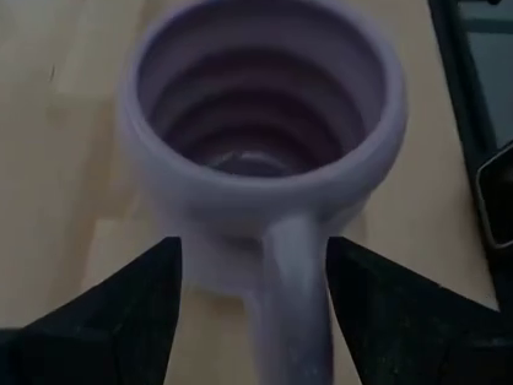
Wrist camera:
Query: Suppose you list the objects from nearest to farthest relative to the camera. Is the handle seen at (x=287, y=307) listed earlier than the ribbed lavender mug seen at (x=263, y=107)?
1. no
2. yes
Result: 2
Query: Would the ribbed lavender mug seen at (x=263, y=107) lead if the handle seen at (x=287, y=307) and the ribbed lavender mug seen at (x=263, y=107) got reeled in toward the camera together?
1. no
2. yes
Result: 1
